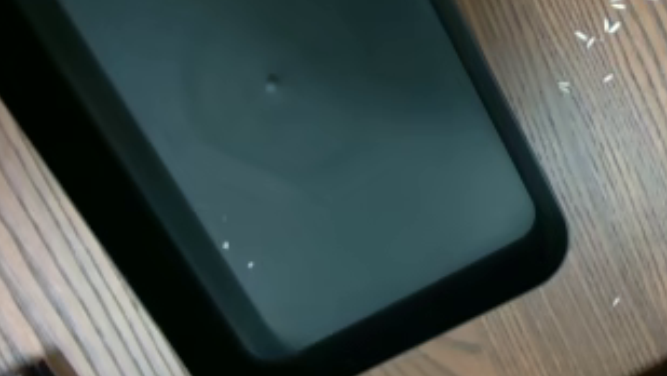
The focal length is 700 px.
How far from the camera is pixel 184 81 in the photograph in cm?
34.8

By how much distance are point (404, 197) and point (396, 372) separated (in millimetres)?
95

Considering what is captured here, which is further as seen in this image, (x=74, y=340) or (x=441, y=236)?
(x=74, y=340)

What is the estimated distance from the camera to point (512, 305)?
0.352 m

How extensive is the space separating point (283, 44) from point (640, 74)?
16.9cm

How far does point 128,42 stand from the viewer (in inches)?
13.70

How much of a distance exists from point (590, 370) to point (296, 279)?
161 millimetres

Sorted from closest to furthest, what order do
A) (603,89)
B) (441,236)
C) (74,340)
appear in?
(603,89), (441,236), (74,340)

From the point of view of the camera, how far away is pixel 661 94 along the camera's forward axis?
1.038ft

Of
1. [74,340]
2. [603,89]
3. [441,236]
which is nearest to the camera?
[603,89]

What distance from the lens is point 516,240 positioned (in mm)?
342

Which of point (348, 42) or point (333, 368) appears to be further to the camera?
point (333, 368)

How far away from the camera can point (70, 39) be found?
13.86 inches

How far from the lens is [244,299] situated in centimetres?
36.9

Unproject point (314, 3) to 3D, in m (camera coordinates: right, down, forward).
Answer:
(-0.008, -0.085, 0.330)

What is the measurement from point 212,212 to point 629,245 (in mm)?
208

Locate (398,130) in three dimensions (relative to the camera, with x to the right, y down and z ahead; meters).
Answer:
(0.032, -0.027, 0.338)

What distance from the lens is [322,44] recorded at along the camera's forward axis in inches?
13.14

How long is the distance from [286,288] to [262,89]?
0.100 metres

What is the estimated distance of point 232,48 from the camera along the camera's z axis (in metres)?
0.341

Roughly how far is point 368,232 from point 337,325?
5.2 centimetres

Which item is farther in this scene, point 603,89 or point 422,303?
point 422,303

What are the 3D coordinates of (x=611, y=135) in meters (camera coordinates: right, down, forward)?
(0.135, -0.026, 0.324)
